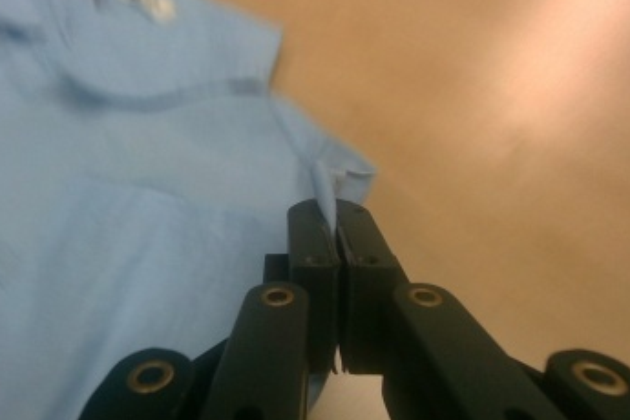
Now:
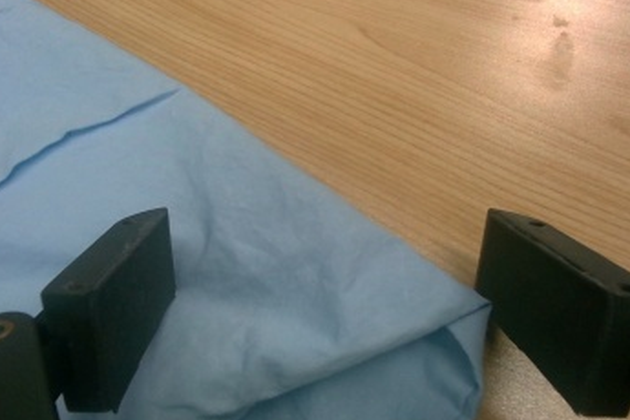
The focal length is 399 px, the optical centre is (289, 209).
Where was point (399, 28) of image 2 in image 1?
[391, 105]
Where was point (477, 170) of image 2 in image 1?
[435, 255]
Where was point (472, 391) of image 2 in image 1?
out of view
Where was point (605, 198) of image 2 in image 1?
[533, 295]
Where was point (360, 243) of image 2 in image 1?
hidden
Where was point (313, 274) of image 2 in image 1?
hidden
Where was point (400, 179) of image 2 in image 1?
hidden
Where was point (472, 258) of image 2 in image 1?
hidden
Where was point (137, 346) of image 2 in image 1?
on the gripper
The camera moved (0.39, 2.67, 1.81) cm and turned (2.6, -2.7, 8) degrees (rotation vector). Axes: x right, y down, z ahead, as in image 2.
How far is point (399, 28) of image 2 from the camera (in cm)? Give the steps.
Match in image 1: (391, 105)
Lens distortion: small
Without the rotation = (391, 105) rotated by (-2.6, 2.7, -8) degrees = (396, 108)
Disparity in y = 108 - 28 = 80 px
Pixels from centre = 108 - 209 = -101 px
Depth = (focal length * move down - pixels from centre * move ahead) / disparity = (399 * 2.67 - (-101) * 1.81) / 80 = (1065.33 - (-182.81)) / 80 = 1248.14 / 80 = 15.6 cm
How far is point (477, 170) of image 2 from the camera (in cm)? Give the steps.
Match in image 1: (435, 255)
Lens distortion: small
Without the rotation = (435, 255) rotated by (-2.6, 2.7, -8) degrees = (464, 252)
Disparity in y = 252 - 170 = 82 px
Pixels from centre = 252 - 209 = 43 px
Depth = (focal length * move down - pixels from centre * move ahead) / disparity = (399 * 2.67 - 43 * 1.81) / 82 = (1065.33 - 77.83) / 82 = 987.5 / 82 = 12.0 cm
